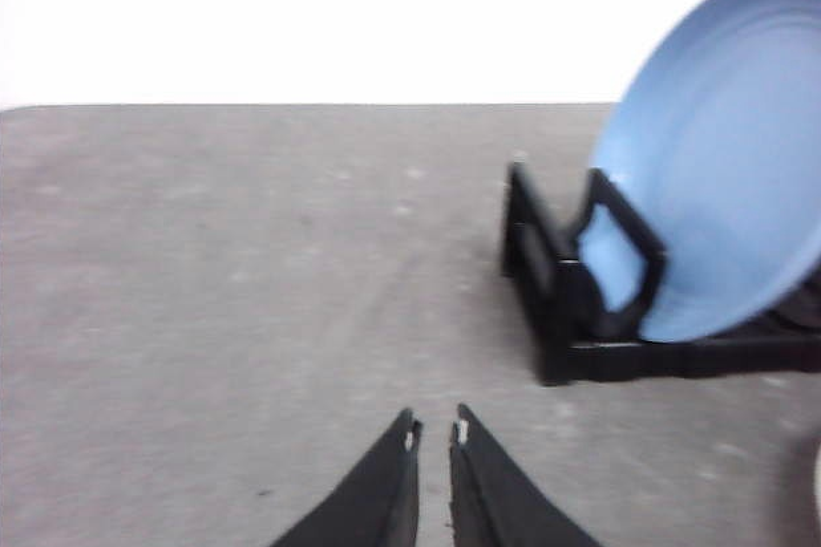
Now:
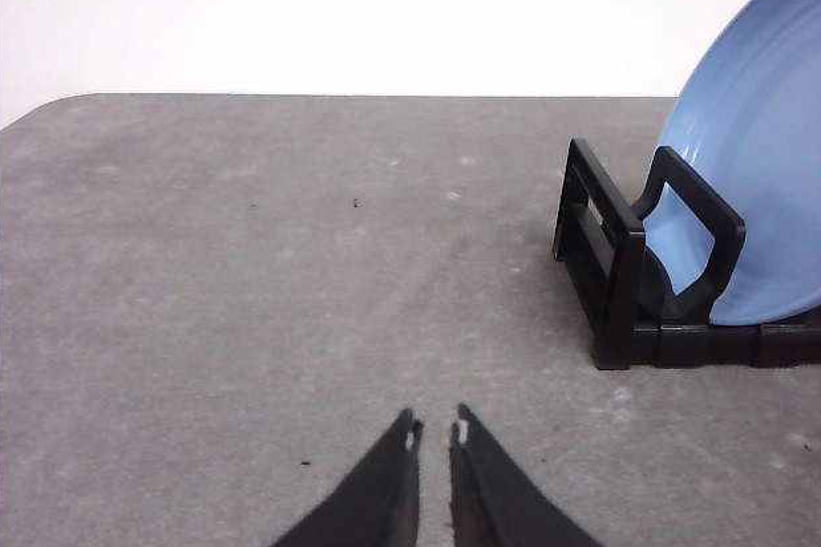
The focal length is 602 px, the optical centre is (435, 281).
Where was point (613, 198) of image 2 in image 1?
[547, 225]
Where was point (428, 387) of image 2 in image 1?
[382, 410]
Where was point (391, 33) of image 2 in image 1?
[337, 44]
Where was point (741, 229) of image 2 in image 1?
[666, 253]
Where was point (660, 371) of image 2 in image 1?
[599, 386]
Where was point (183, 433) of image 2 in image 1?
[142, 469]
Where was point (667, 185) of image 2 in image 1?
[599, 206]
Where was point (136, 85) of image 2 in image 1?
[75, 96]
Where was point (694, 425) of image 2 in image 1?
[629, 436]
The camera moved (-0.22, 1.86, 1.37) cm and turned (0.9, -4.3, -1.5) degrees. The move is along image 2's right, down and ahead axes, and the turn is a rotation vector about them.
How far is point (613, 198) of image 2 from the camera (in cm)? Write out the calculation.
In image 1: (547, 225)
Lens distortion: small
Without the rotation = (547, 225) rotated by (-0.9, 4.3, 1.5) degrees = (596, 237)
Parallax in y = 237 - 198 = 39 px
Pixels from centre = 237 - 281 = -44 px
Depth = (focal length * move down - pixels from centre * move ahead) / parallax = (602 * 1.86 - (-44) * 1.37) / 39 = (1119.72 - (-60.28)) / 39 = 1180 / 39 = 30.3 cm
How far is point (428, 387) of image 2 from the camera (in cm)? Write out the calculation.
In image 1: (382, 410)
Lens distortion: small
Without the rotation = (382, 410) rotated by (-0.9, 4.3, 1.5) degrees = (424, 419)
Parallax in y = 419 - 387 = 32 px
Pixels from centre = 419 - 281 = 138 px
Depth = (focal length * move down - pixels from centre * move ahead) / parallax = (602 * 1.86 - 138 * 1.37) / 32 = (1119.72 - 189.06) / 32 = 930.66 / 32 = 29.1 cm
